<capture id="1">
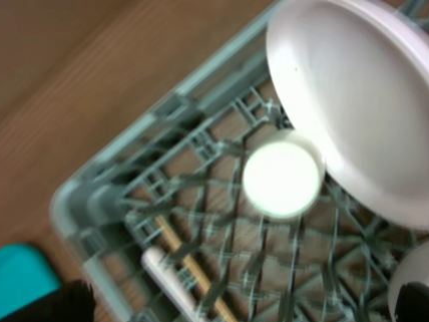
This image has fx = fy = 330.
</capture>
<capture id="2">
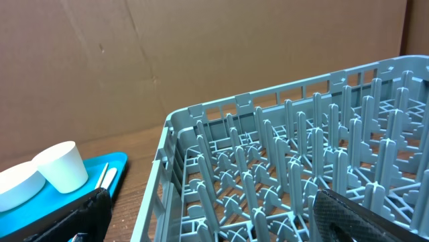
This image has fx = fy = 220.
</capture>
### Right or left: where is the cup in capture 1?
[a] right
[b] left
[a] right

